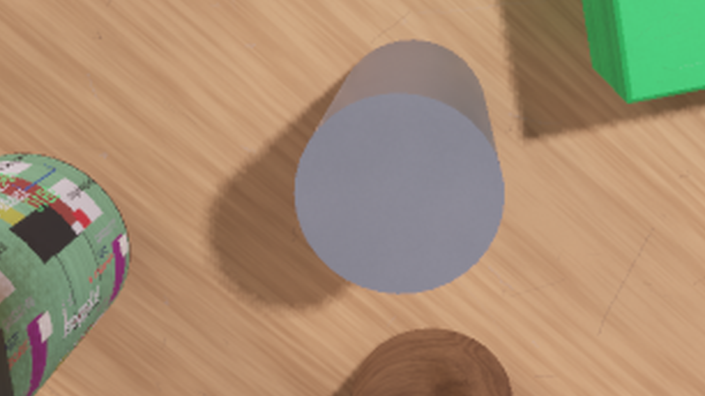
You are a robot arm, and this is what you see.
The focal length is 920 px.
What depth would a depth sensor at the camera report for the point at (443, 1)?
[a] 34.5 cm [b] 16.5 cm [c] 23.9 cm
[c]
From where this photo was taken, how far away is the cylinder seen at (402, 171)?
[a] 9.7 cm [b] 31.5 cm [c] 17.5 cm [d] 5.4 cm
[c]
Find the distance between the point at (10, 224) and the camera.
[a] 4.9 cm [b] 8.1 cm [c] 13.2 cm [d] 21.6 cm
[d]
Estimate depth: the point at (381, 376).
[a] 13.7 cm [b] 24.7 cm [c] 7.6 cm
[b]
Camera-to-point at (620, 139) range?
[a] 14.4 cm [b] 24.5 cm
[b]
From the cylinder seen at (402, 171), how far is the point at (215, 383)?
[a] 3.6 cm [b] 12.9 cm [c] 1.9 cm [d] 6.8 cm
[b]
